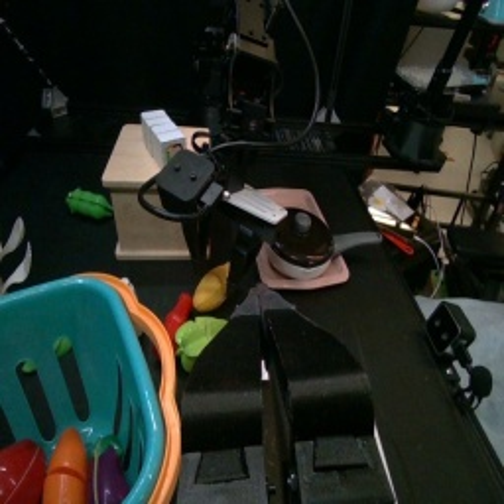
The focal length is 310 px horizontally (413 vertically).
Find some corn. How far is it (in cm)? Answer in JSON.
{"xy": [211, 292], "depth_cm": 41.1}
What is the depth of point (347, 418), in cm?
7.1
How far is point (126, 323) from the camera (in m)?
0.252
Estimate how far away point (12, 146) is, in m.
0.615
